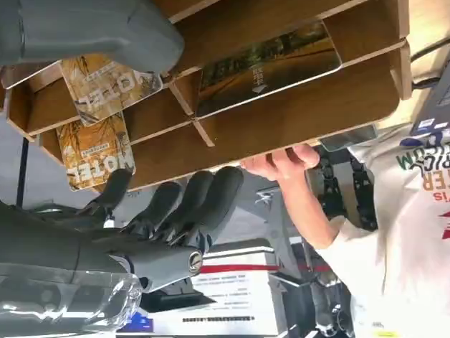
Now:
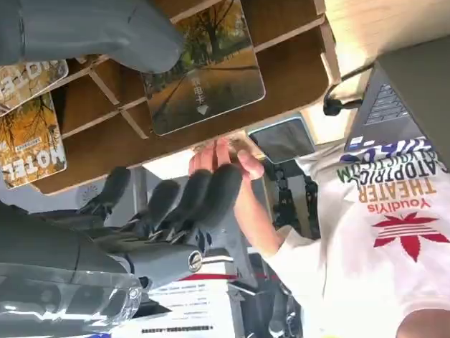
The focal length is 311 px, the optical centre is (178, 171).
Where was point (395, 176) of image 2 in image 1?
out of view
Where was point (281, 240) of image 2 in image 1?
[335, 231]
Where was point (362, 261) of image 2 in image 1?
[429, 254]
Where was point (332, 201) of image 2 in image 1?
[391, 189]
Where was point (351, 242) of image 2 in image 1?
[415, 234]
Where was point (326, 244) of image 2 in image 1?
[385, 235]
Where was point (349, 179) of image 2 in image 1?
[411, 166]
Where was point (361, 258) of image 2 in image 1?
[427, 251]
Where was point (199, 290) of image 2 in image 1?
[239, 280]
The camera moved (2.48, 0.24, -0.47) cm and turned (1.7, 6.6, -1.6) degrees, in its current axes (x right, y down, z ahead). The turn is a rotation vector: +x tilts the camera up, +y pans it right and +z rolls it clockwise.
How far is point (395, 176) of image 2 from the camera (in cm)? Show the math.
In image 1: out of view, so can't triangulate
Depth by eye ≈ 72.5 cm
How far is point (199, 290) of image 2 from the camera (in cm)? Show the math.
In image 1: (239, 280)
Lens distortion: small
Without the rotation = (239, 280) rotated by (-1.7, -6.6, 1.6) degrees = (200, 290)
Shift in x = 200 - 199 = 1 px, too small to triangulate
Depth by eye ≈ 591.1 cm
